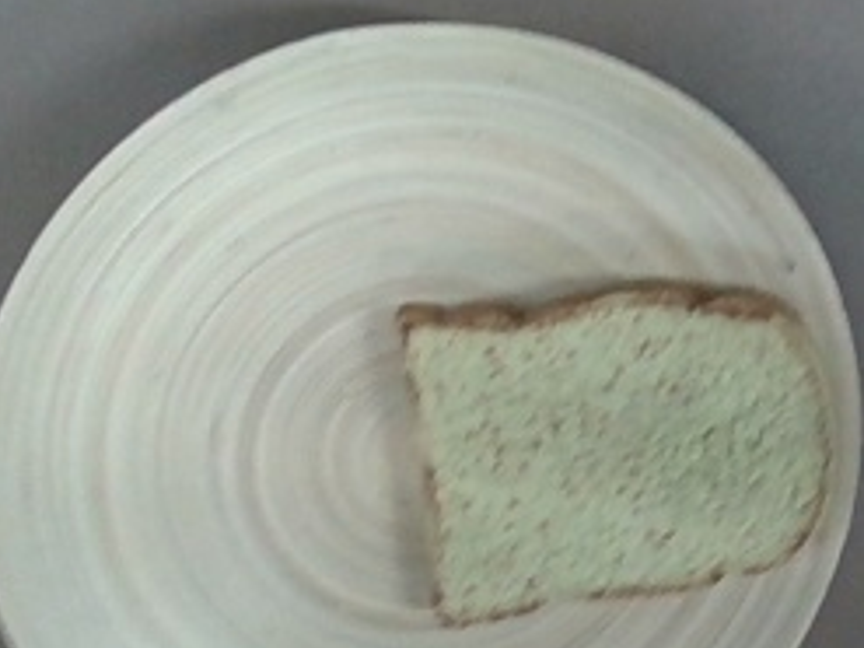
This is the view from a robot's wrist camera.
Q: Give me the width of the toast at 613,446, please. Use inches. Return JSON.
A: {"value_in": 5.7}
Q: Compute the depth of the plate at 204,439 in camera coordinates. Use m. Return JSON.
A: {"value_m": 0.469}
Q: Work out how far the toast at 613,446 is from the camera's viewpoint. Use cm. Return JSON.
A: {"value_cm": 47.8}
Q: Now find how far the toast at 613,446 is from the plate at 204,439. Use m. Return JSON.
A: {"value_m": 0.142}
